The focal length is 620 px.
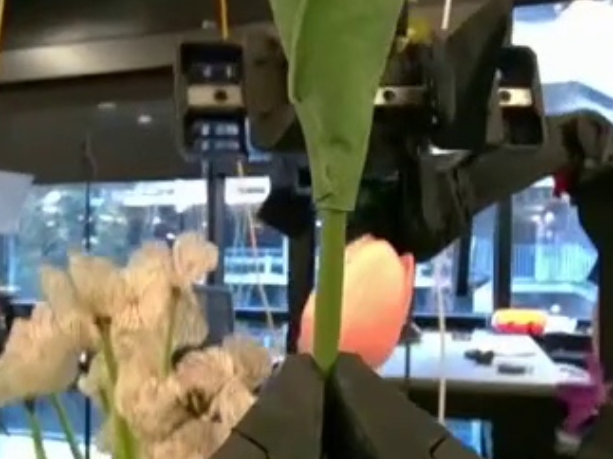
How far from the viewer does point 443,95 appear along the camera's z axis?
271mm

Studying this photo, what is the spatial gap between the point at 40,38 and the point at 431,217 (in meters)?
3.76

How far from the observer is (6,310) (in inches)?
88.41

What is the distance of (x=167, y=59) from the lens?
11.139 ft

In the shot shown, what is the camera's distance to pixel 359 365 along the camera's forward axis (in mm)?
94

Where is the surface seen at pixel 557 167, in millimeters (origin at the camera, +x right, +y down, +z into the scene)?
(182, -44, 462)

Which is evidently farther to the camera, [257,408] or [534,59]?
[534,59]

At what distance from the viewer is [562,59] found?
322.8 cm

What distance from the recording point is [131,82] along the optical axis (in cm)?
348.9

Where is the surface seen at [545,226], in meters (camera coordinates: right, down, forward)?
(1.189, -0.010, 3.146)

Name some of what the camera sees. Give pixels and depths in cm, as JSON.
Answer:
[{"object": "long leaf", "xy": [334, 19], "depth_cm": 9.8}]

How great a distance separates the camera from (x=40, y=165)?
3.58 m

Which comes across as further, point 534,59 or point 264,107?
point 534,59

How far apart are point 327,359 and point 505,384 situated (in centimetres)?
86.4

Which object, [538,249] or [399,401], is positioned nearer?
[399,401]

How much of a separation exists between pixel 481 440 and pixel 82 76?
3287 mm

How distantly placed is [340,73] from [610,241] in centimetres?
48.8

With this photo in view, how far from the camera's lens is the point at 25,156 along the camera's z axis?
360.4 centimetres
